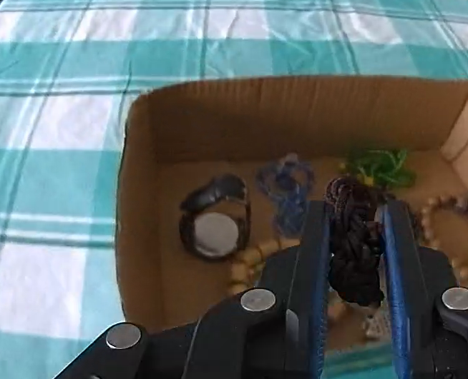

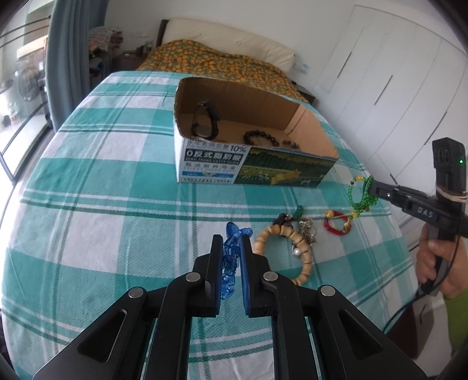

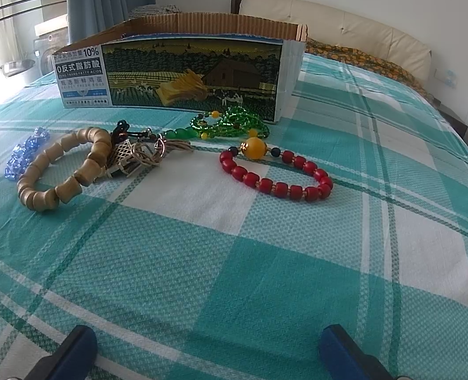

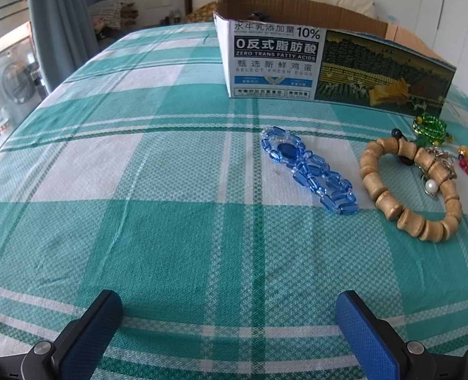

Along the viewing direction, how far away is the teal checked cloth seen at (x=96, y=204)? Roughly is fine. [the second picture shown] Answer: Approximately 8 inches.
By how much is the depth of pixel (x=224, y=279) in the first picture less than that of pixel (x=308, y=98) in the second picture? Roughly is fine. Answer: 78 inches.
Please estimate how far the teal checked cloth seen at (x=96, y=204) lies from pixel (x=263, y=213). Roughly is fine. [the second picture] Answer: Approximately 9 inches.
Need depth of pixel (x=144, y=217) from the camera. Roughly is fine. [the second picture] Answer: Approximately 8 inches.
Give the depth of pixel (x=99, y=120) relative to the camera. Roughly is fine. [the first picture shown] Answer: Approximately 16 inches.
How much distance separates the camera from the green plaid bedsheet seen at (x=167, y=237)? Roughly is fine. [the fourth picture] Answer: Approximately 5 inches.
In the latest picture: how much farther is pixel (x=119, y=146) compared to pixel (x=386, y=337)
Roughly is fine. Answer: Approximately 5 inches.
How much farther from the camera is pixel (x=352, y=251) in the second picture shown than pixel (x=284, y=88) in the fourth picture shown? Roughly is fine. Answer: 2 inches.
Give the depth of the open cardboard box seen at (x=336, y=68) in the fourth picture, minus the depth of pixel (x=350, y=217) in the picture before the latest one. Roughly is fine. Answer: 2 inches.
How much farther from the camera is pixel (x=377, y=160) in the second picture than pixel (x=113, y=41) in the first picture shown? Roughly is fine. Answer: 43 inches.
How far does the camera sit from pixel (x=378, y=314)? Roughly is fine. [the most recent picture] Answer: Approximately 4 inches.
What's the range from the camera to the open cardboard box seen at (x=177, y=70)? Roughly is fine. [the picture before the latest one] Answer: Approximately 10 inches.
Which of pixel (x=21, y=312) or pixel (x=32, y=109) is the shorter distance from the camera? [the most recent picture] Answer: Pixel (x=21, y=312).
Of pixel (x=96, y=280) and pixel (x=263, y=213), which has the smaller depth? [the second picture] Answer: Pixel (x=96, y=280).
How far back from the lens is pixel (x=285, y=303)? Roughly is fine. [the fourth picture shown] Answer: Approximately 4 inches.
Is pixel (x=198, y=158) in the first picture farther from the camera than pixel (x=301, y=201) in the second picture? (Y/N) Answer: Y.
